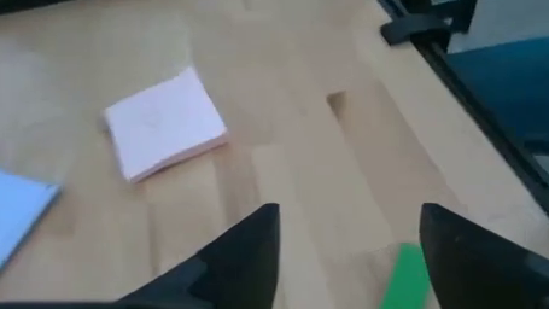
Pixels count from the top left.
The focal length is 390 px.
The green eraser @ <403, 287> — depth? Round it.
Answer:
21 centimeters.
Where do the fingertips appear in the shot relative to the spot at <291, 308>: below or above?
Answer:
Above.
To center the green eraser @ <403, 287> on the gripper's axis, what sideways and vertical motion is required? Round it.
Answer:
4 centimeters right and 8 centimeters down.
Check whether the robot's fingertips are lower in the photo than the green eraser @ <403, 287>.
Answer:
No.
